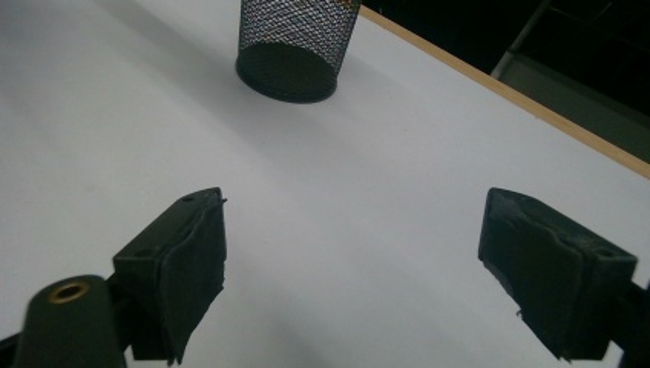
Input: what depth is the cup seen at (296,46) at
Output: 9.0 inches
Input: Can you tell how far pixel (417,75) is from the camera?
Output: 13.3 inches
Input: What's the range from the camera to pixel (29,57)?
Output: 8.4 inches
